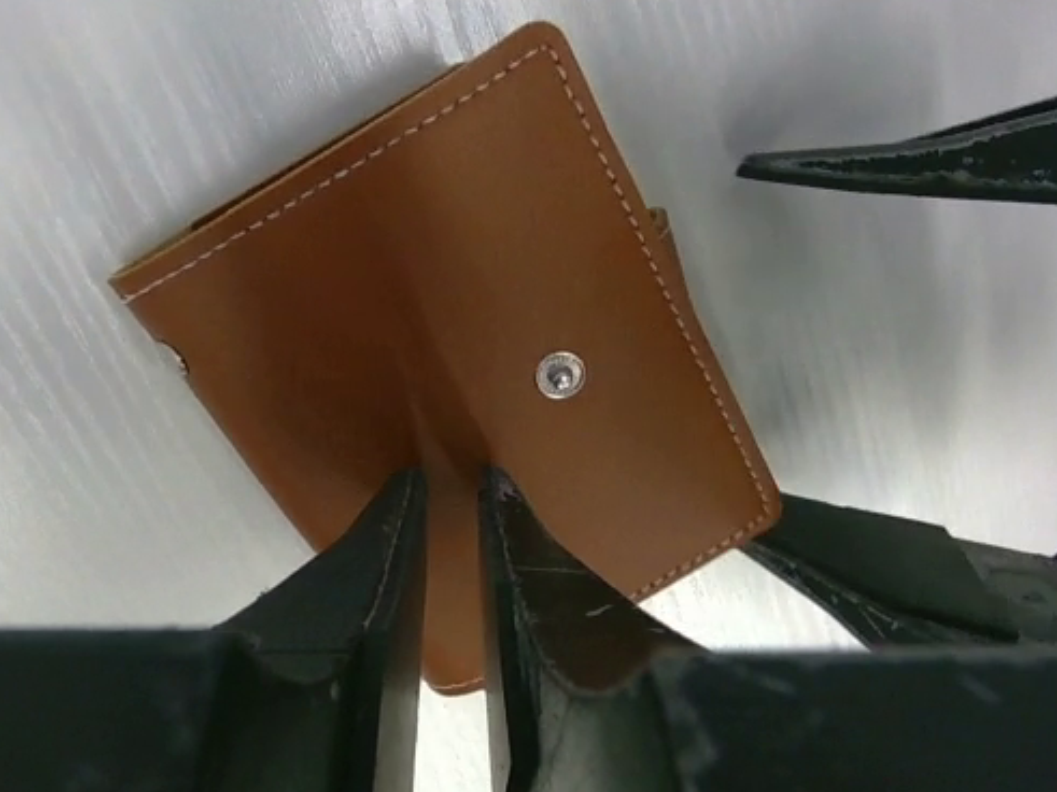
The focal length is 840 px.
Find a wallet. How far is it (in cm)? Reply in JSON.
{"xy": [446, 295], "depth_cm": 14.0}
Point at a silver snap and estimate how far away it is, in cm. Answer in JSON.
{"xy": [560, 375], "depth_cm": 14.8}
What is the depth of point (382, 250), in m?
0.14
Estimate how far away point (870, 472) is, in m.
0.22
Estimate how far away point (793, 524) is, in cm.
17.9
